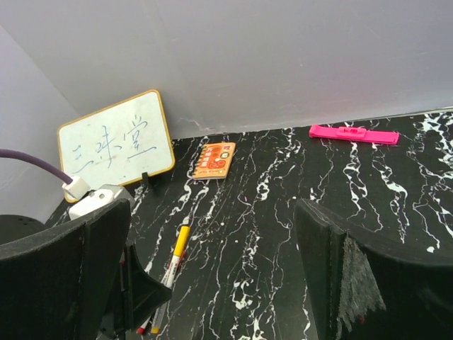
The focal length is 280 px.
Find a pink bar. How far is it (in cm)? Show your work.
Position in the image: (343, 132)
Opposite edges: (310, 129), (397, 138)
Size in pixels = √((397 − 310)² + (138 − 129)²) = 87 px
Real size ≈ 15.6 cm
Depth = focal length × real size / size in pixels = 280 × 15.6 / 87 = 50.2 cm
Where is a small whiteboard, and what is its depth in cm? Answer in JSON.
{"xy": [120, 142], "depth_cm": 67.4}
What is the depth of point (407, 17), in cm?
42.5
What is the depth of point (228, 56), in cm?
56.4
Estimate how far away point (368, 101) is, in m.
0.546
